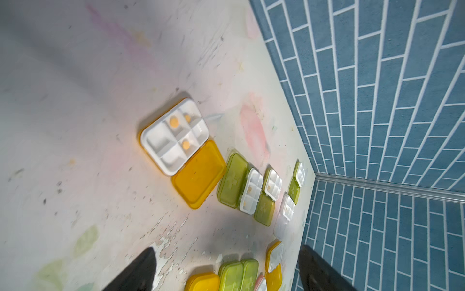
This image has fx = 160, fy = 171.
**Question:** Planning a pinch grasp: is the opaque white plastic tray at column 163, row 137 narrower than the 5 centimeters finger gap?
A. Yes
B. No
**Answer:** B

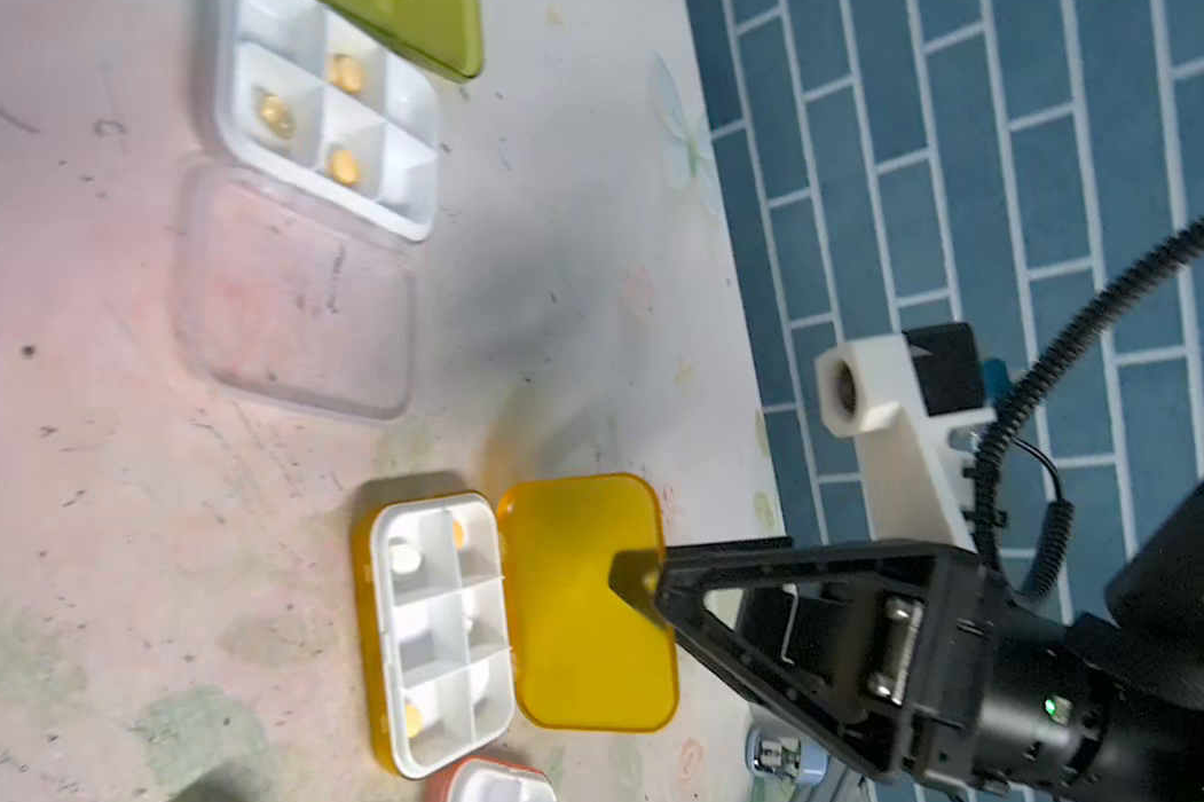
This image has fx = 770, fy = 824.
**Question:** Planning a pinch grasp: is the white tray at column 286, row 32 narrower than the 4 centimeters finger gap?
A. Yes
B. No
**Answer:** B

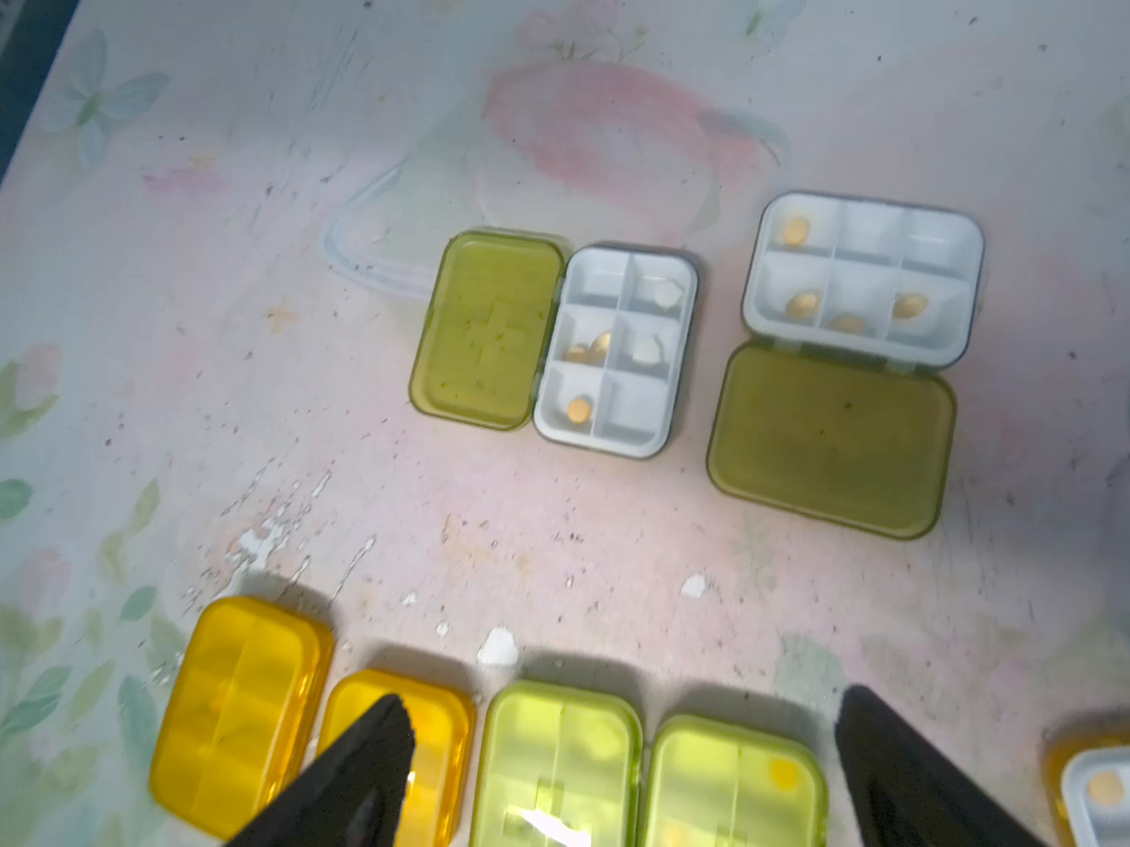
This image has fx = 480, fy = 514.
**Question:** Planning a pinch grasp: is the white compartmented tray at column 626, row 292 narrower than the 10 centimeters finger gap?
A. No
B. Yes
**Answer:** B

